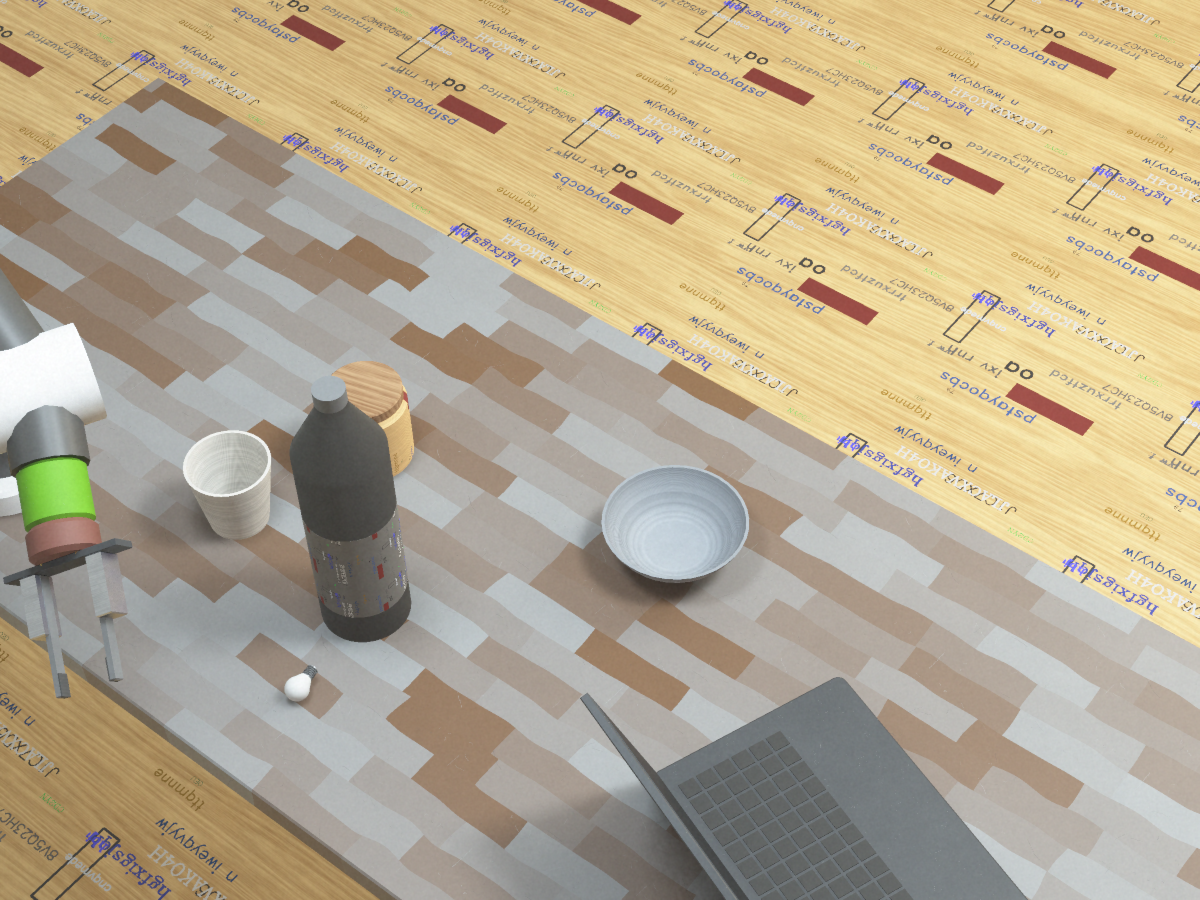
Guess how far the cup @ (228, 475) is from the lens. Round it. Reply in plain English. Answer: Approximately 2.1 meters.
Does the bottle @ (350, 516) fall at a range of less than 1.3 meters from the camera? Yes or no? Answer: No.
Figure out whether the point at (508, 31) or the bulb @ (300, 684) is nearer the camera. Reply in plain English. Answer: I'd say the bulb @ (300, 684).
